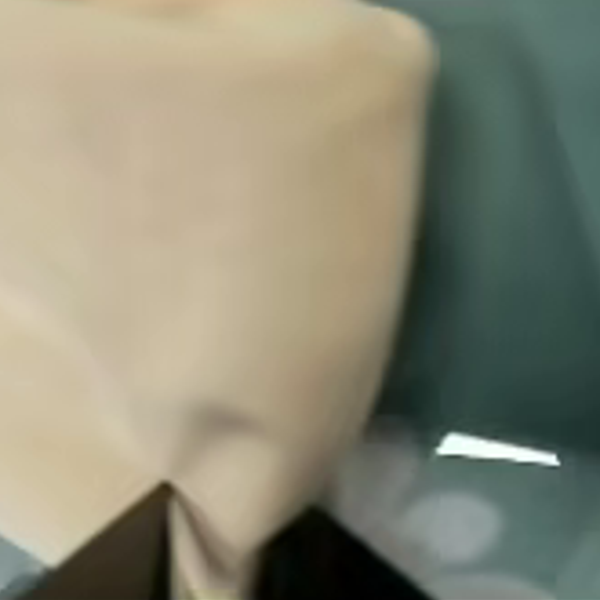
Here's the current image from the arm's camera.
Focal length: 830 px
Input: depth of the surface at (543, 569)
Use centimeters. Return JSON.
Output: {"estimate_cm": 15.7}
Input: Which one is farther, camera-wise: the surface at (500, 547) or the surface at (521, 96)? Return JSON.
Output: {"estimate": "surface at (500, 547)"}
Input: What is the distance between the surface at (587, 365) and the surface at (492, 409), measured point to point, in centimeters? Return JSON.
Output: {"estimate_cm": 1.9}
